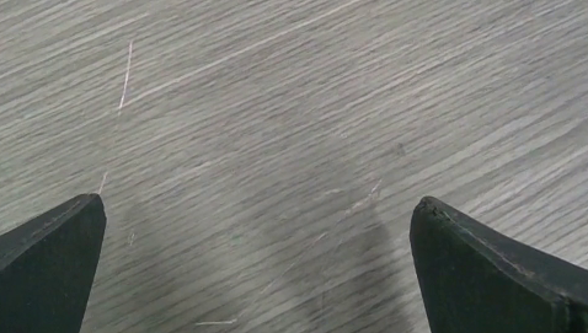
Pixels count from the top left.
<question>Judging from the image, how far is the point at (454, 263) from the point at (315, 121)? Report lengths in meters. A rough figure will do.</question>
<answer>That's roughly 0.09m.</answer>
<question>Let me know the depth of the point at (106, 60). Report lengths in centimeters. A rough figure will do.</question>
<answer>20cm or so.</answer>
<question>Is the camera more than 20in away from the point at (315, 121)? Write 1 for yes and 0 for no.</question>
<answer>0</answer>
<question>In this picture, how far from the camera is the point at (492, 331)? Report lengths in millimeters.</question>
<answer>101mm.</answer>
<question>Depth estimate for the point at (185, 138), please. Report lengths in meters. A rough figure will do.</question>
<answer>I'd say 0.19m.</answer>
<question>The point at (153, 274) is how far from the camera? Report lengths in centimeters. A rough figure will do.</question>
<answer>Depth: 17cm.</answer>
